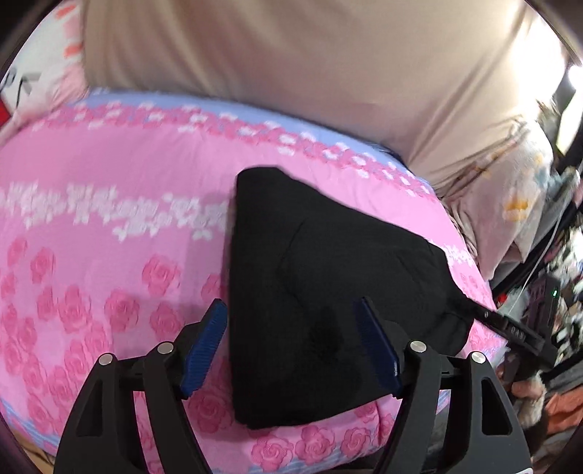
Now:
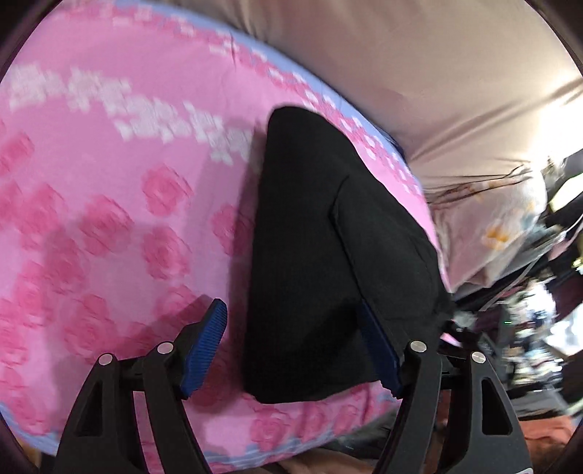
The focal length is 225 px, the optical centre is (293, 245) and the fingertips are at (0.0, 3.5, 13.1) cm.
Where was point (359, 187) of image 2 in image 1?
[320, 226]
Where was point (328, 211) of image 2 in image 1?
[280, 266]
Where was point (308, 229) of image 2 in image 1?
[264, 286]
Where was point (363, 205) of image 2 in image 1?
[324, 243]
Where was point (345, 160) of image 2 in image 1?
[303, 204]
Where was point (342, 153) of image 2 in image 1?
[298, 199]
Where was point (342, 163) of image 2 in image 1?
[299, 209]
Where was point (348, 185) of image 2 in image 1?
[305, 229]
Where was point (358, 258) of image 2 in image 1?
[314, 301]
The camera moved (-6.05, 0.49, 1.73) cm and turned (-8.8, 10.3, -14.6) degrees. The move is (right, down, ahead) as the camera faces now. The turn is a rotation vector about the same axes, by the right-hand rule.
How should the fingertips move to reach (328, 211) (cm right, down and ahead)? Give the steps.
In image 1: (280, 266)
Lens distortion: small
Without the rotation = (280, 266) rotated by (8.8, -10.3, 14.6) degrees = (238, 222)
Shift in x = 238 - 328 = -90 px
Pixels from centre = 238 - 293 = -55 px
Depth = (focal length * move right - pixels from centre * move ahead) / shift = (225 * (-6.05) - (-55) * 1.73) / (-90) = (-1361.25 - (-95.15)) / (-90) = -1266.1 / (-90) = 14.1 cm
Right of the camera = (x - centre x) * depth / focal length = (328 - 293) * 14.1 / 225 = 2.2 cm
Down from the camera = (y - centre y) * depth / focal length = (211 - 245) * 14.1 / 225 = -2.1 cm
From the fingertips = (right, down, depth) - fingertips = (2.2, -2.1, 14.1) - (0.0, 3.5, 13.1) = (2.2, -5.6, 1.0) cm
Between the fingers? no
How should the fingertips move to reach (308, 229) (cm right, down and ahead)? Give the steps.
In image 1: (264, 286)
Lens distortion: small
Without the rotation = (264, 286) rotated by (8.8, -10.3, 14.6) degrees = (217, 238)
Shift in x = 217 - 308 = -91 px
Pixels from centre = 217 - 293 = -76 px
Depth = (focal length * move right - pixels from centre * move ahead) / shift = (225 * (-6.05) - (-76) * 1.73) / (-91) = (-1361.25 - (-131.48)) / (-91) = -1229.77 / (-91) = 13.5 cm
Right of the camera = (x - centre x) * depth / focal length = (308 - 293) * 13.5 / 225 = 0.9 cm
Down from the camera = (y - centre y) * depth / focal length = (229 - 245) * 13.5 / 225 = -1.0 cm
From the fingertips = (right, down, depth) - fingertips = (0.9, -1.0, 13.5) - (0.0, 3.5, 13.1) = (0.9, -4.5, 0.4) cm
Between the fingers? no
